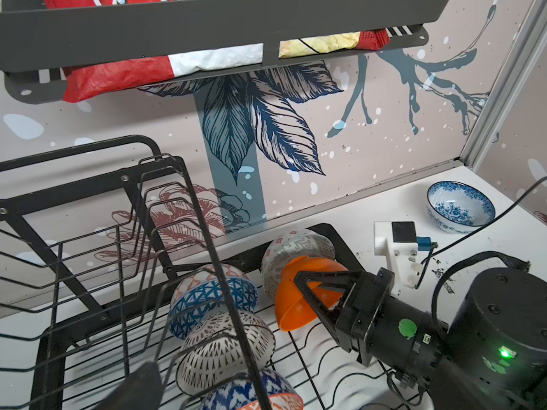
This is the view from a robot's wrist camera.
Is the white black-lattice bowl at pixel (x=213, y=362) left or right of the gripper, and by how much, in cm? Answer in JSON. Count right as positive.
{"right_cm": -9.1}
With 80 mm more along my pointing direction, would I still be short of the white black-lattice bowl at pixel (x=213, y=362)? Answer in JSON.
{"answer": true}
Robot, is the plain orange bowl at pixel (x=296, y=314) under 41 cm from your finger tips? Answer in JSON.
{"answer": true}
